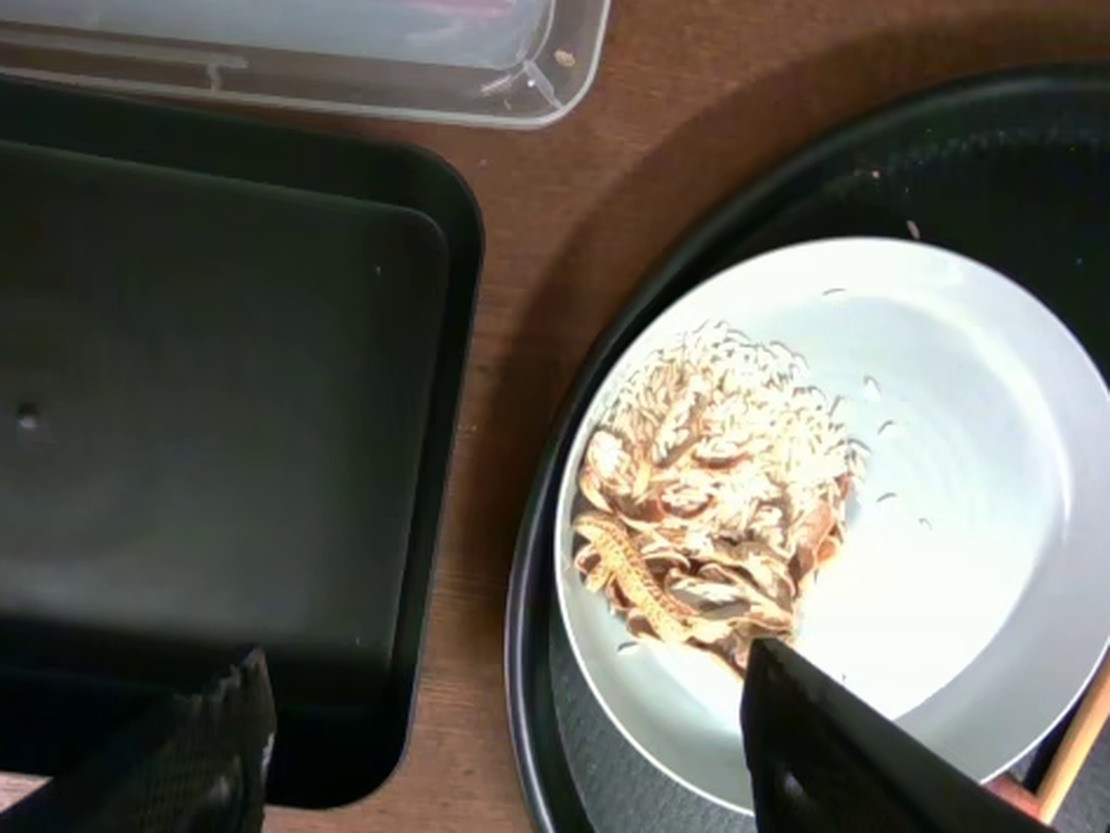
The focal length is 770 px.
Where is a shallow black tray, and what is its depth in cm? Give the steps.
Pixel: (69, 411)
Edge pixels: (21, 773), (133, 104)
Apparent size = √((133 − 21)² + (773 − 104)²) = 678 px
True size ≈ 20.1 cm
Depth = focal length × true size / apparent size = 770 × 20.1 / 678 = 22.8 cm
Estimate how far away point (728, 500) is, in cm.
23.9
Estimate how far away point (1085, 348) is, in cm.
25.6
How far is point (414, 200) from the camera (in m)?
0.240
